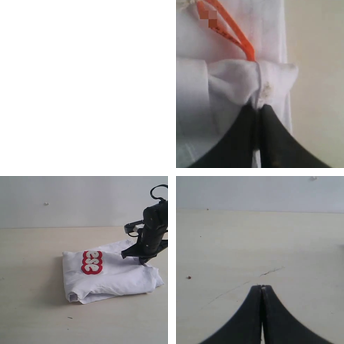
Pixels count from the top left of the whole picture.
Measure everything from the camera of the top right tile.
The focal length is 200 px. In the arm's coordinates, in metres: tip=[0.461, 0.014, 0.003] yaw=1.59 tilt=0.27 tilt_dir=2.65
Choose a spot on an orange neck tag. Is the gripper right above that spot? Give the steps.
Orange neck tag: at (228, 25)
Going straight down, the gripper lands at: (251, 107)
Gap right in the picture ≈ -0.016 m
Gap up in the picture ≈ 0.054 m
Picture right, in the arm's axes = (cos(yaw), sin(yaw)) = (cos(1.59), sin(1.59)) = (-0.019, 1.000)
Picture up, in the arm's axes = (-sin(yaw), cos(yaw)) = (-1.000, -0.019)
Move = gap right × picture right + gap up × picture up = -0.016 × (-0.019, 1.000) + 0.054 × (-1.000, -0.019) = (-0.054, -0.017) m
New position = tip + move = (0.461, 0.014) + (-0.054, -0.017) = (0.407, -0.003) m
Length of the move = √((-0.054)² + (-0.017)²) = 0.057 m
Lined up (within 0.02 m)? 0.057 ≥ 0.02, so no
